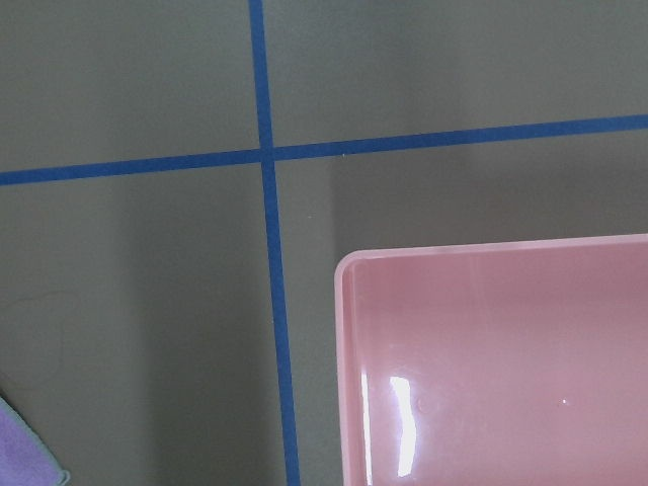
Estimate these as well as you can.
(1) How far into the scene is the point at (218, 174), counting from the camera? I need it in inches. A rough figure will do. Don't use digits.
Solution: Fourteen inches.
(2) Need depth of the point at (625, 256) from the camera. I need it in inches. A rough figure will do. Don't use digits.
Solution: Thirteen inches.
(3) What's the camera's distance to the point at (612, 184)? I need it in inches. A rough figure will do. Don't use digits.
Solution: Thirteen inches.
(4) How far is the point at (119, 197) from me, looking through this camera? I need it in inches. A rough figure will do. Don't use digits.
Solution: Fourteen inches.
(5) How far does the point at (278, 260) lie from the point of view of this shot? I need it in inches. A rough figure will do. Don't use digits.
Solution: Fourteen inches.
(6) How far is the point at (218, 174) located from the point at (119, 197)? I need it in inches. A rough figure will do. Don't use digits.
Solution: Three inches.
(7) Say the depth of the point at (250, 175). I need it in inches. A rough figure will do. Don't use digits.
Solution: Fourteen inches.
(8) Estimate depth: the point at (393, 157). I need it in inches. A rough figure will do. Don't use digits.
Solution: Fourteen inches.
